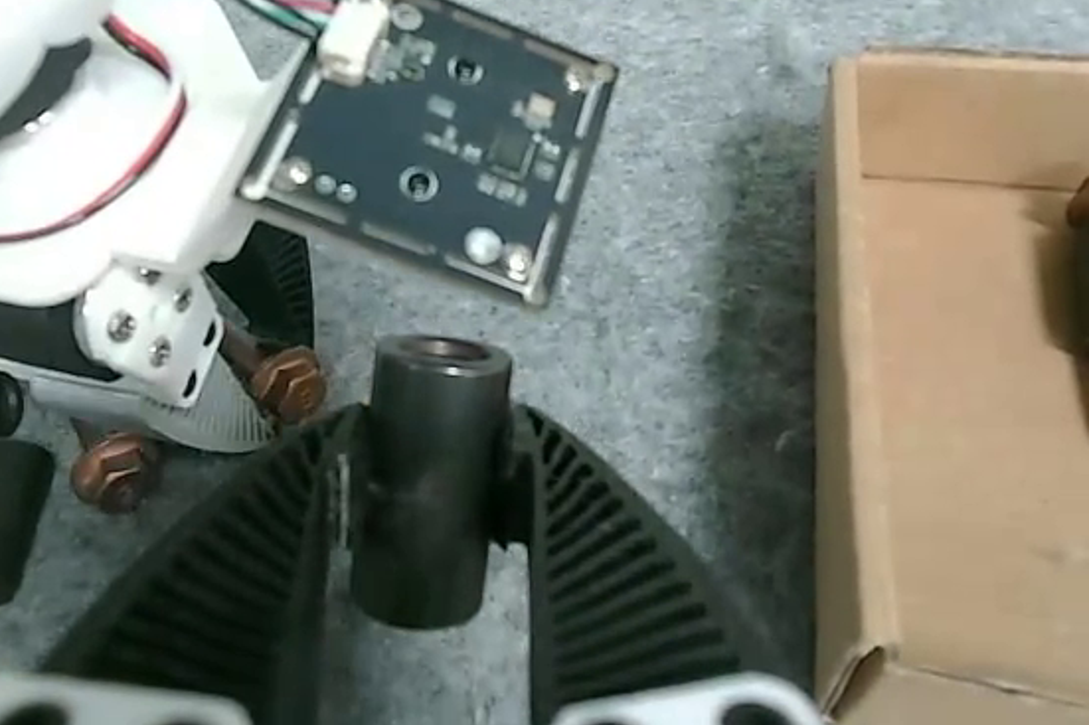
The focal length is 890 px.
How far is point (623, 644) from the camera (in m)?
0.082
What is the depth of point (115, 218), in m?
0.140
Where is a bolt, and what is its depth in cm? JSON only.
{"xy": [115, 471], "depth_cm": 20.1}
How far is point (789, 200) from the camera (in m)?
0.249
